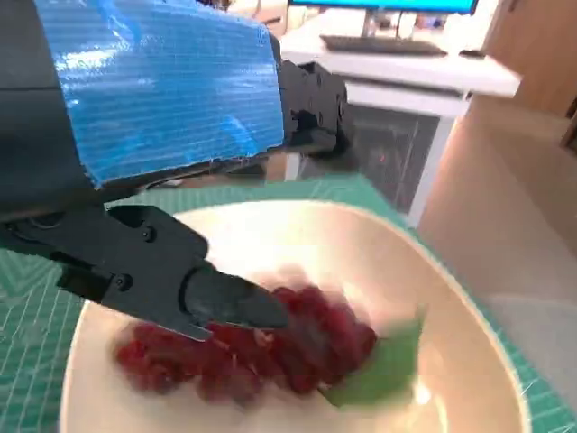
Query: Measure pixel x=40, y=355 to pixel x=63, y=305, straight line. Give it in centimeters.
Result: I get 4.5 centimeters.
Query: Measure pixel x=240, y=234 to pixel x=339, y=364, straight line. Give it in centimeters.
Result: I get 14.4 centimeters.
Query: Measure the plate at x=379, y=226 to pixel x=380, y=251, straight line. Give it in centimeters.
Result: I get 1.9 centimeters.
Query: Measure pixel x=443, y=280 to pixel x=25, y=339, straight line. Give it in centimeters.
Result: I get 29.1 centimeters.
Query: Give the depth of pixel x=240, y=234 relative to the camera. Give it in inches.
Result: Pixel x=240, y=234 sits about 11.6 inches away.
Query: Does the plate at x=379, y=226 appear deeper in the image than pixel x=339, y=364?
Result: Yep
